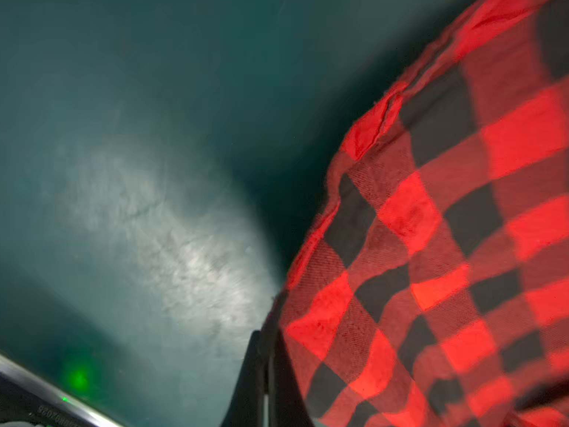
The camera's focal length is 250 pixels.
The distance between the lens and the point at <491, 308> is 0.189 metres.
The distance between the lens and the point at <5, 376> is 0.136 metres.
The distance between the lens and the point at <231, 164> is 0.135 metres.
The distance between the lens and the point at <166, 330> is 0.154 metres.
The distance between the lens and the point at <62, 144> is 0.112 metres.
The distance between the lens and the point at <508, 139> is 0.157 metres.
